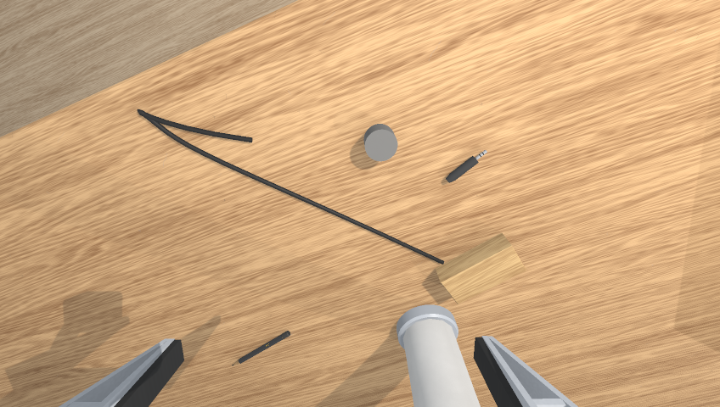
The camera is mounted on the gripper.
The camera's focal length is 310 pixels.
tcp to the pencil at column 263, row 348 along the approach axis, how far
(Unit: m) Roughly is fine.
Around 0.33 m to go.
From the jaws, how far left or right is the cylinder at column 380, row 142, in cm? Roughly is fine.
Approximately 3 cm right.
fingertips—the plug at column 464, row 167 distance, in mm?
Approximately 291 mm.
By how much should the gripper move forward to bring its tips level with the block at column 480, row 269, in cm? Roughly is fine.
Still 28 cm.
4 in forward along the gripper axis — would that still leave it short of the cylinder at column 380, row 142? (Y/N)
Y
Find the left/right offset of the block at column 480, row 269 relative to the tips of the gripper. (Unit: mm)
158 mm right or so.
